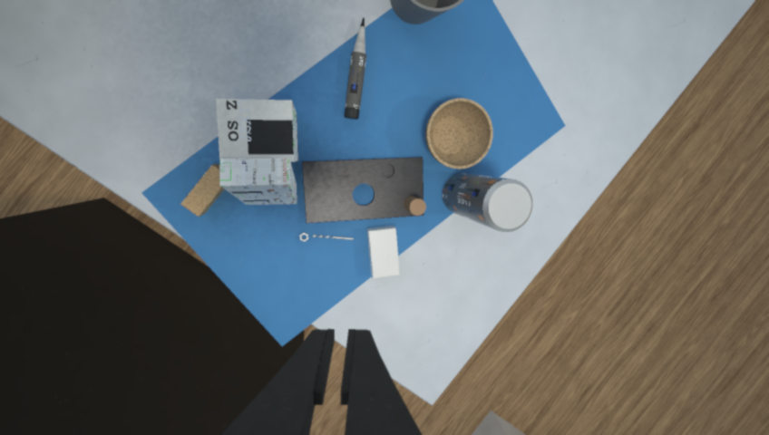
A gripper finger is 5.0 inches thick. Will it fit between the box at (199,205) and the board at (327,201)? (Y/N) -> N.
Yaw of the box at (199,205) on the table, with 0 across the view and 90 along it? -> Approx. 50 degrees.
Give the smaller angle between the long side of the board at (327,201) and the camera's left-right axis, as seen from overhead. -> Approx. 2 degrees.
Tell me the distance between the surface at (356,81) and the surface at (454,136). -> Approx. 5.5 inches.
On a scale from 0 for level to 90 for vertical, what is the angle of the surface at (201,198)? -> Approx. 0 degrees.
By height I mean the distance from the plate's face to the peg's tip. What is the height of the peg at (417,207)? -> Approx. 1.2 inches.
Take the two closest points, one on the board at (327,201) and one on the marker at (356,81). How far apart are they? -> Approx. 1.9 inches.
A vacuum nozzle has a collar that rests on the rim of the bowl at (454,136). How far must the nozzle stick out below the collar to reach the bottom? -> Approx. 1.4 inches.
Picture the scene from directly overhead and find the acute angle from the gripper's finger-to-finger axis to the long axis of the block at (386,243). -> Approx. 84 degrees.
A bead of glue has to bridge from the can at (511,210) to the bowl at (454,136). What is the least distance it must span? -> Approx. 0.4 inches.
